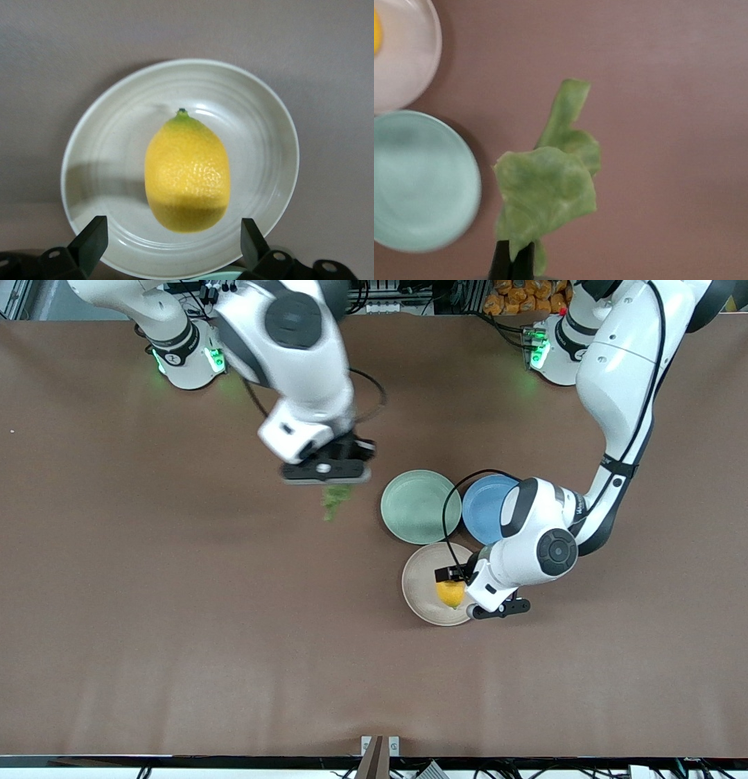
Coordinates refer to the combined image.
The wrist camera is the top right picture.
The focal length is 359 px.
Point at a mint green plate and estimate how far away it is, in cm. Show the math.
Position in the image: (408, 181)
Edges: (410, 111), (410, 251)
Size in the image = 251 - 111 = 140 px
True size: about 19.6 cm
Distance = focal length * true size / size in the image = 359 * 19.6 / 140 = 50.3 cm
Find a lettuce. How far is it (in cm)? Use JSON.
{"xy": [545, 182], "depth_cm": 14.1}
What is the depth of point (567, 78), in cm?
47.3
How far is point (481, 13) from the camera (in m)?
0.47
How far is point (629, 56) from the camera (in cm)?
46.6
